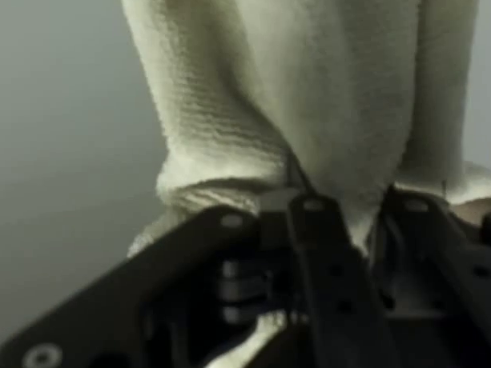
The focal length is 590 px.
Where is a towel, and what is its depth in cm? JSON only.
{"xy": [303, 30], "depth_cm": 13.8}
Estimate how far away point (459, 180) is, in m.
0.150
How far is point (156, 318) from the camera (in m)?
0.096
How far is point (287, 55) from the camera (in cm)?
14.1
